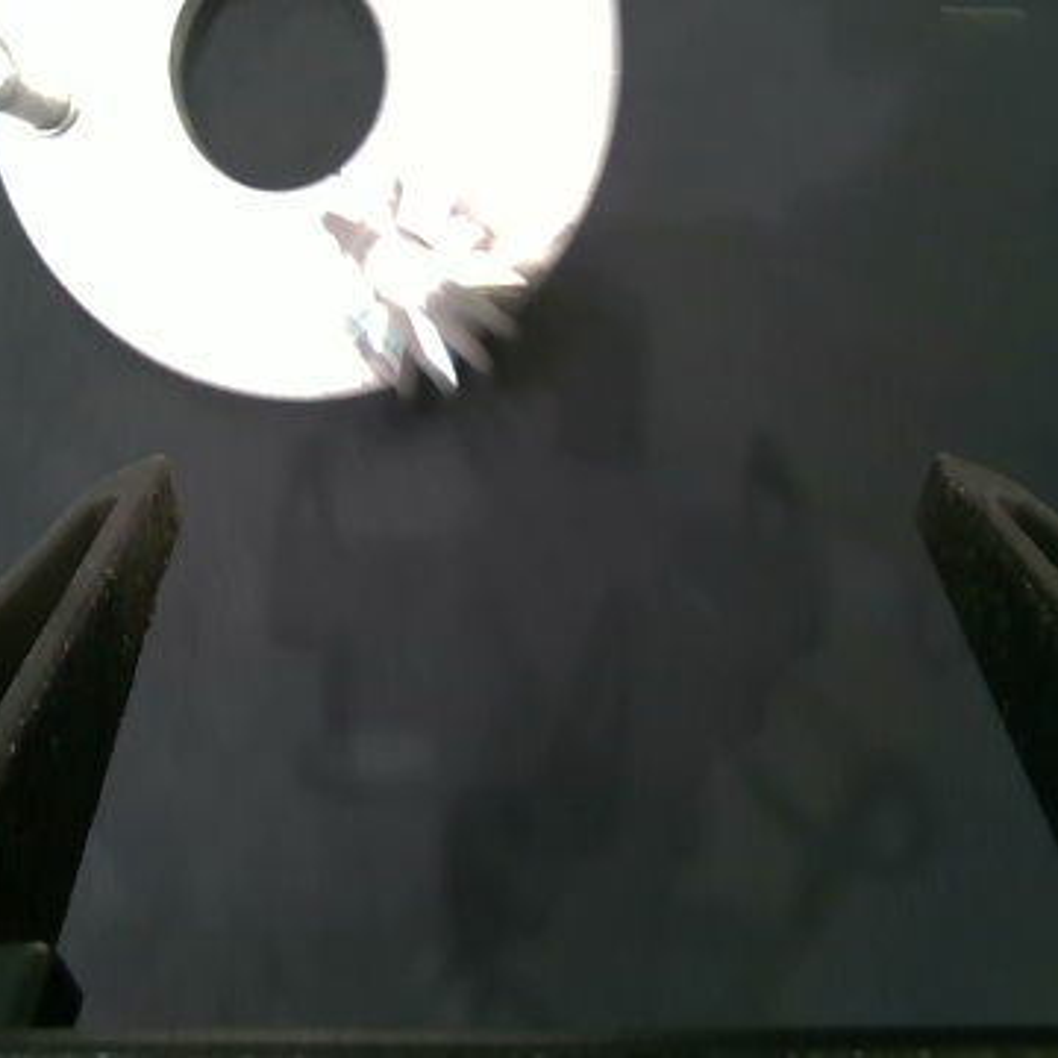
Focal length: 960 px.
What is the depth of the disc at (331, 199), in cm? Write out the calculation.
True size ~ 12.5 cm
Endpoints: (13, 199), (589, 199)
Apparent size = 589 - 13 = 576 px
Distance = focal length * true size / apparent size = 960 * 12.5 / 576 = 20.8 cm
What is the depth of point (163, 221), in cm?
20.7
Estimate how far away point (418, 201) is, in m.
0.199
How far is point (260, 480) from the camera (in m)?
0.225
